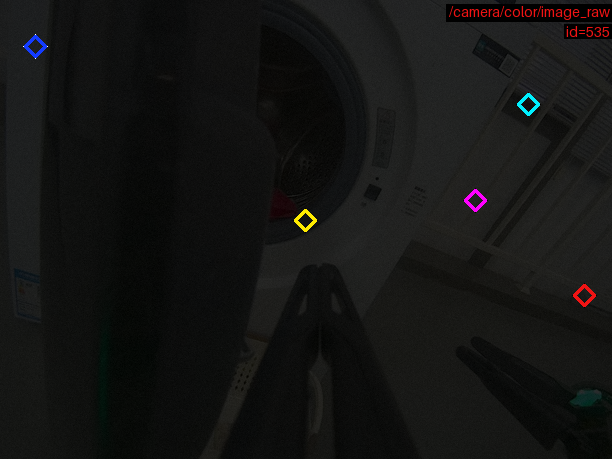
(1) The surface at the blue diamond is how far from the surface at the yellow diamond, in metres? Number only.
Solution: 0.41
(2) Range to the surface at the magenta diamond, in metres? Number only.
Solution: 1.58
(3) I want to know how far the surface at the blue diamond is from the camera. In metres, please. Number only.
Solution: 0.37
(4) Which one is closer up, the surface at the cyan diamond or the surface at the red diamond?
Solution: surface at the cyan diamond
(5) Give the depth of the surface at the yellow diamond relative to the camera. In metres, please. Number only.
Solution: 0.52
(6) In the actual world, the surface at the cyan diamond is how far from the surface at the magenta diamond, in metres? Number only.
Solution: 0.49
